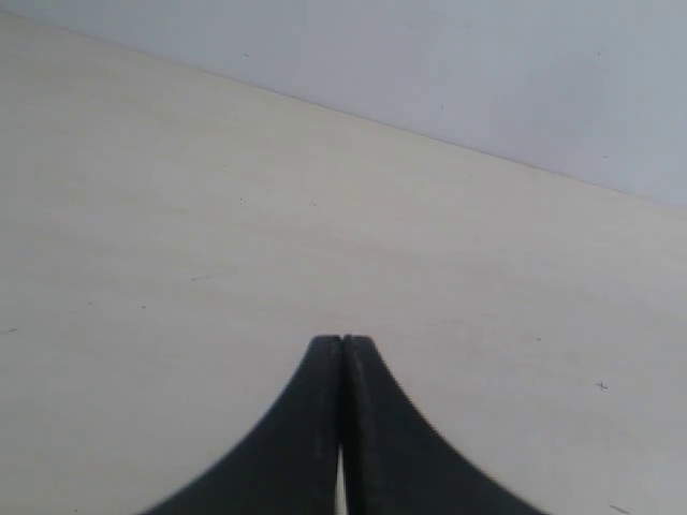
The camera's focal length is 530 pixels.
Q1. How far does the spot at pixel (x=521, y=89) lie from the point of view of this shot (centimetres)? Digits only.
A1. 67.0

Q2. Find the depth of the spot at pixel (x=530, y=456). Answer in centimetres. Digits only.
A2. 33.9

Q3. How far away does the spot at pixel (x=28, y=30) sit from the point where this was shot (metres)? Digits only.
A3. 0.584

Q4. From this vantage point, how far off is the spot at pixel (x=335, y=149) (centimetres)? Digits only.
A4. 59.3

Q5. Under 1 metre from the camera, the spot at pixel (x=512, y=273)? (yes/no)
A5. Yes

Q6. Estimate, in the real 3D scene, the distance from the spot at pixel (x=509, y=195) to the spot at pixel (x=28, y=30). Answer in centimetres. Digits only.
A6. 57.6

